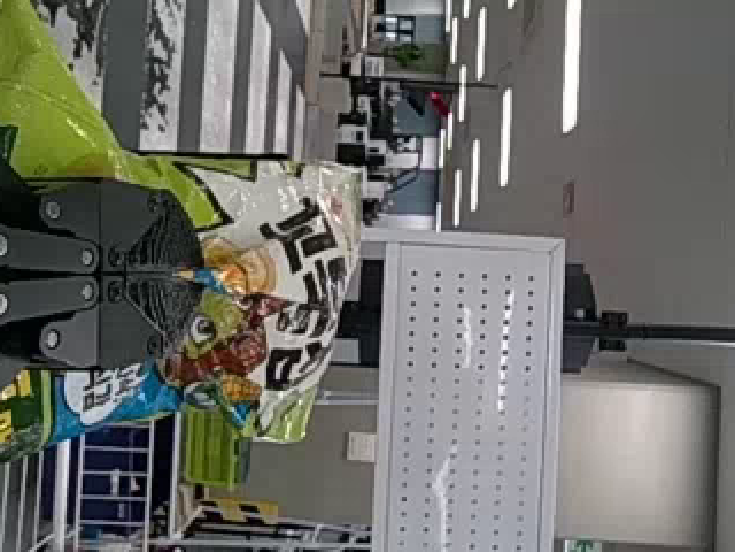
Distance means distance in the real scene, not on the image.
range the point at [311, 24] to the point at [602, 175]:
4.5 m.
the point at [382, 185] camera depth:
8.1 m.
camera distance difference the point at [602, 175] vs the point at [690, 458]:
1.4 m.
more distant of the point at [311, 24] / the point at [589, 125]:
The point at [311, 24].
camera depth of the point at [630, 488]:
2.1 m.
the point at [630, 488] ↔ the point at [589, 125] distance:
2.7 m.
